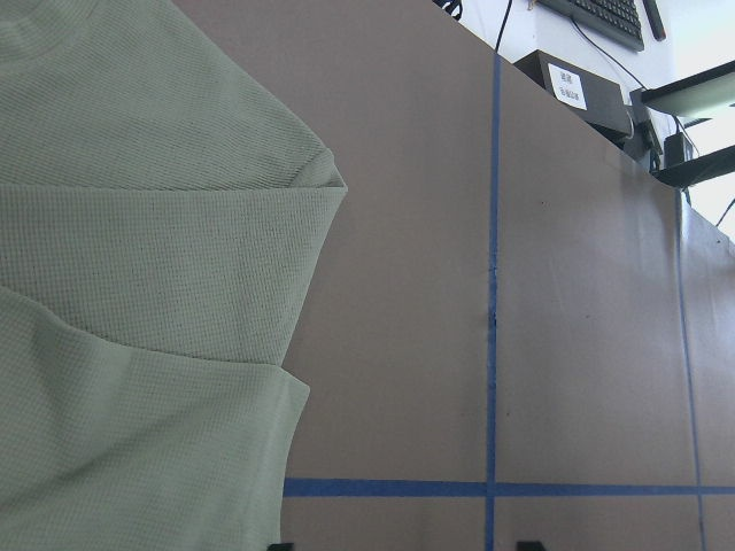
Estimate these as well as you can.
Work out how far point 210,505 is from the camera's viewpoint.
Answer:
26.1 cm
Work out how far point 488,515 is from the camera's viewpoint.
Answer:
39.3 cm
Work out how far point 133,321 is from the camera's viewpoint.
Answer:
25.5 cm
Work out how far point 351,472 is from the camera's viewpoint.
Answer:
32.3 cm
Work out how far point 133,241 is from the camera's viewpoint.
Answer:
26.3 cm
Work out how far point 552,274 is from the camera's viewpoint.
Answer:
51.4 cm
